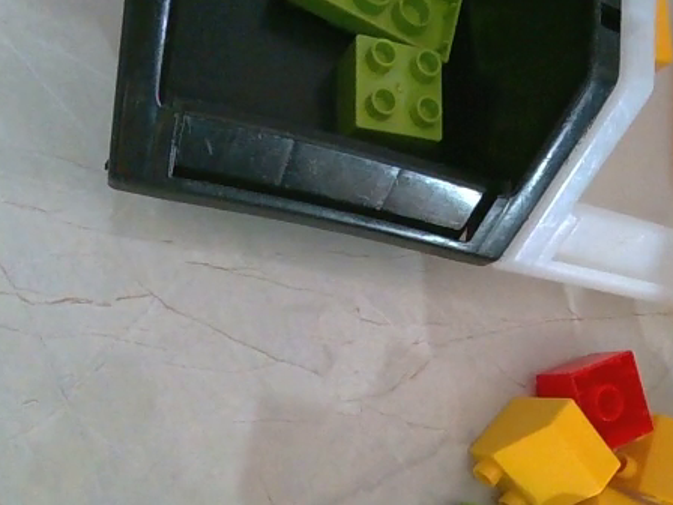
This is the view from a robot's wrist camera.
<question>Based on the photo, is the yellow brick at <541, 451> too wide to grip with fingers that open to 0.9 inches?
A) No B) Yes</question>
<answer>B)</answer>
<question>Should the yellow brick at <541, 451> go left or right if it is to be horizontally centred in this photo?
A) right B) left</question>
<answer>B)</answer>
